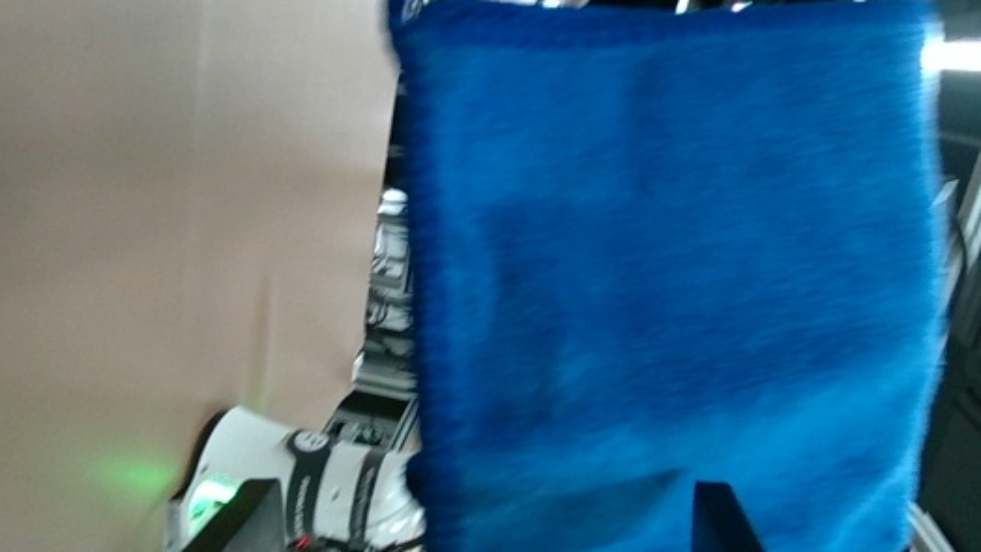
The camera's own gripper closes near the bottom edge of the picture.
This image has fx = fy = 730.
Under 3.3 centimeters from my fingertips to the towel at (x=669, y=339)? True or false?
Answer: false
